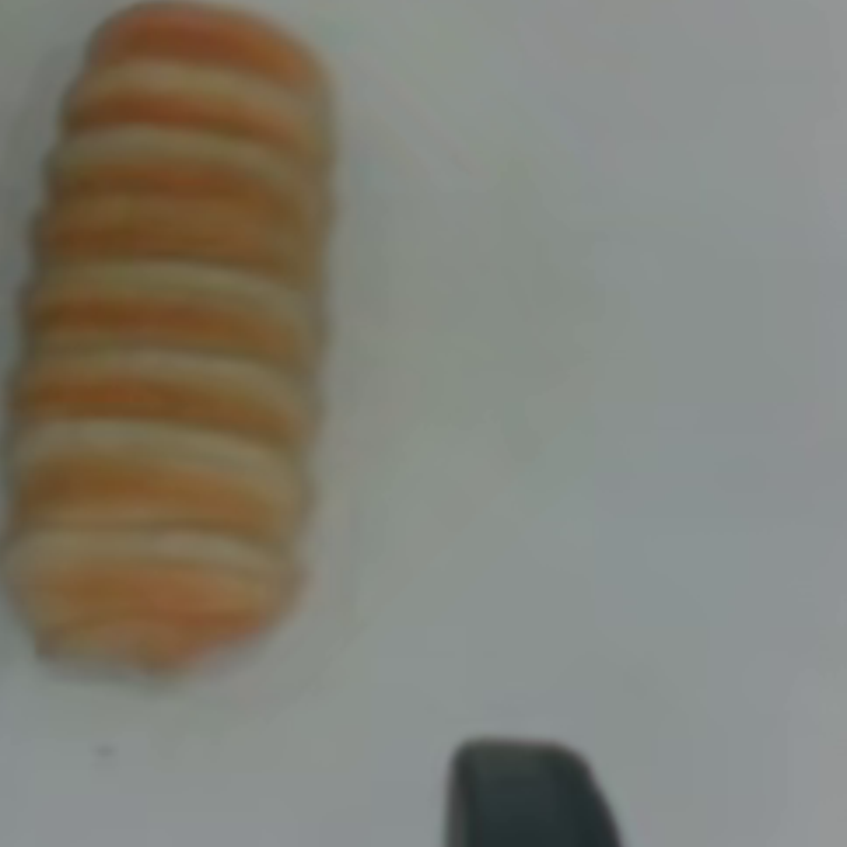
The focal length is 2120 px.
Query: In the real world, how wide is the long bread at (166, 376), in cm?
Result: roughly 6.1 cm
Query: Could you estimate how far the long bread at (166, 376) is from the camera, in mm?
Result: roughly 416 mm
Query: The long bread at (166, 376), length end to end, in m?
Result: roughly 0.141 m
